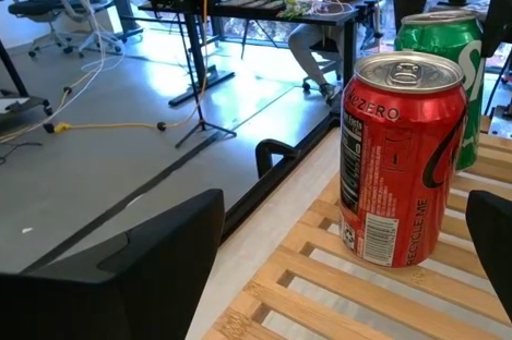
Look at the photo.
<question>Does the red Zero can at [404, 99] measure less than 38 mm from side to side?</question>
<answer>no</answer>
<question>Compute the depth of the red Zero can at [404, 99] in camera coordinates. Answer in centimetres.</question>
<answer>17.3 cm</answer>
